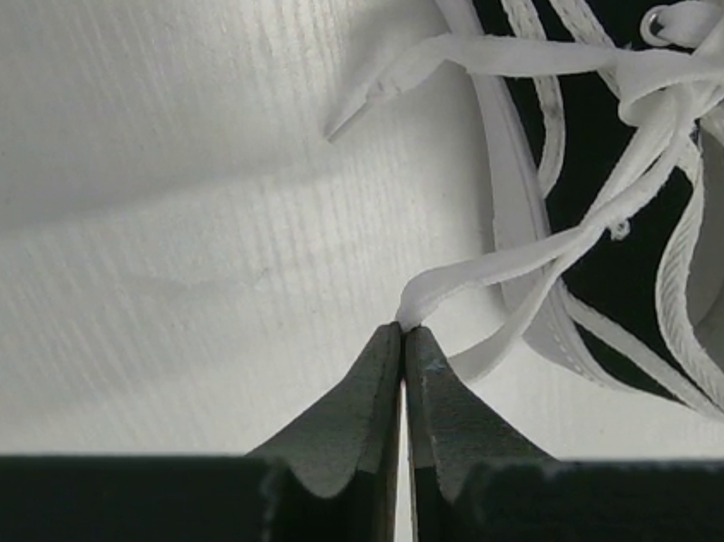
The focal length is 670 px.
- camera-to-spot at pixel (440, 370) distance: 11.4 centimetres
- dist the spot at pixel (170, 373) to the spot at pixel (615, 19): 16.0 centimetres
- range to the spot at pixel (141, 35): 17.1 centimetres
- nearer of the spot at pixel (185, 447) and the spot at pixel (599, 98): the spot at pixel (599, 98)
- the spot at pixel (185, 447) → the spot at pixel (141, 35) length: 12.8 centimetres
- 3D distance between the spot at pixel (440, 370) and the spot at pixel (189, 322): 11.4 centimetres
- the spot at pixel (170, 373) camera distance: 21.2 centimetres
